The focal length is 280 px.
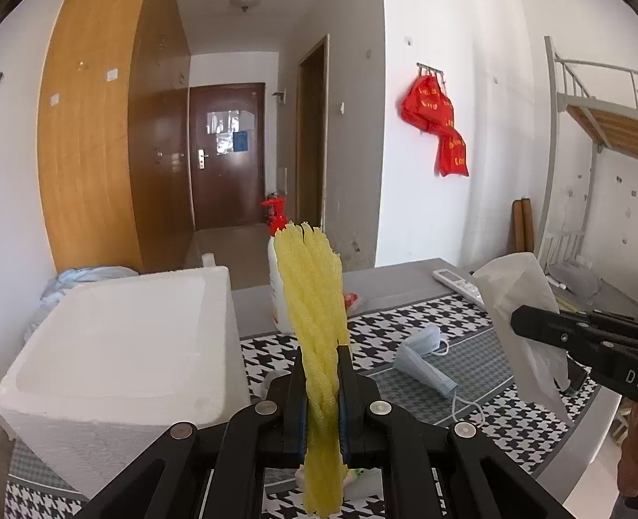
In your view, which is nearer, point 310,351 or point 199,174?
point 310,351

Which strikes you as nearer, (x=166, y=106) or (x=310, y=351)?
(x=310, y=351)

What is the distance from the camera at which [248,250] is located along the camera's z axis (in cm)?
286.8

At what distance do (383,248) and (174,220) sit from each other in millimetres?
1806

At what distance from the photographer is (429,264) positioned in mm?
670

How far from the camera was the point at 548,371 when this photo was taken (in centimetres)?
11.9

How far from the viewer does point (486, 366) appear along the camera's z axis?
0.326 meters

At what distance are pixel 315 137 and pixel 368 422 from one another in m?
2.856

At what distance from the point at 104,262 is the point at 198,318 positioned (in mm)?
1410

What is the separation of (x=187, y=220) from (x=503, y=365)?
3.334 m

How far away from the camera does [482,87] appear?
137.4cm

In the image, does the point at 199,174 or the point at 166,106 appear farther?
the point at 199,174

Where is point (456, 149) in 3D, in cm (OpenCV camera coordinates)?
(78.4, -65.0, 136.6)

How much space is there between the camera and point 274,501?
0.561ft

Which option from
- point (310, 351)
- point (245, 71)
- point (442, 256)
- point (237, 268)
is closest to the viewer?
point (310, 351)

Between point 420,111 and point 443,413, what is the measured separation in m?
1.372

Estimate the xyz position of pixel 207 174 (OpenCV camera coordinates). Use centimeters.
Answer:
(-149.2, -116.3, 339.4)

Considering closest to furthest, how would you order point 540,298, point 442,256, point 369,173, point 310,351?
point 310,351, point 540,298, point 369,173, point 442,256

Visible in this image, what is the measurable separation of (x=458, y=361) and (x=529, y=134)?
95.98 inches

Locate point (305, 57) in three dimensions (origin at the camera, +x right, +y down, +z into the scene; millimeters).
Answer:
(-132, -1976, 2157)

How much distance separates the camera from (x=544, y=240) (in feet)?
3.602

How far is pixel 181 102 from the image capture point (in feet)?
8.134

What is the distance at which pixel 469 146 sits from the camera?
1502 millimetres
